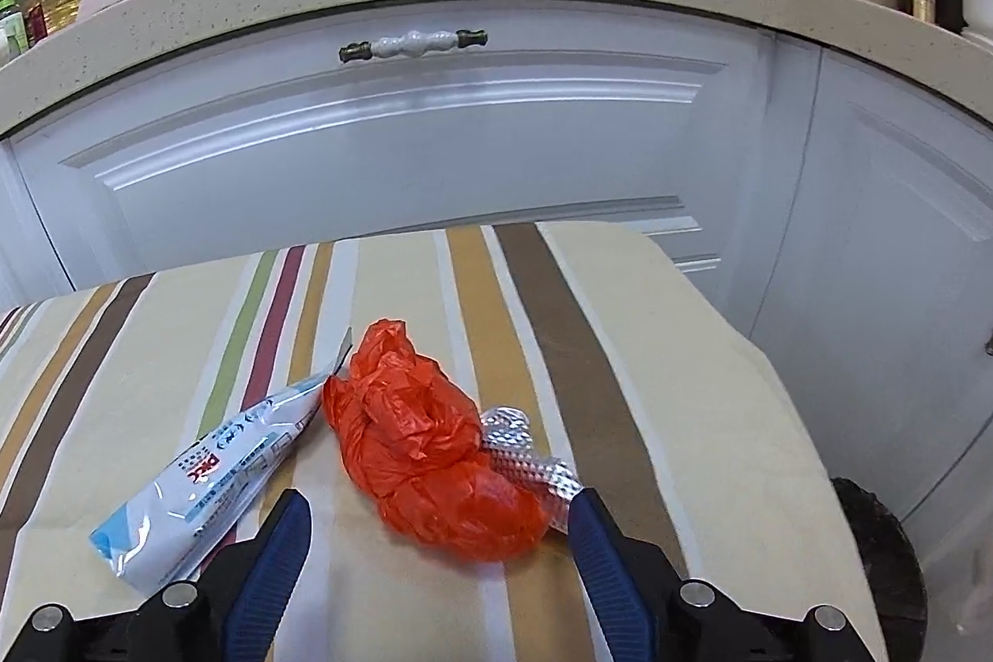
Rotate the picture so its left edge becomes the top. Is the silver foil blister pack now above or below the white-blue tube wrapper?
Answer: Below
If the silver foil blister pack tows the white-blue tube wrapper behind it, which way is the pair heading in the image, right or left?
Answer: Right
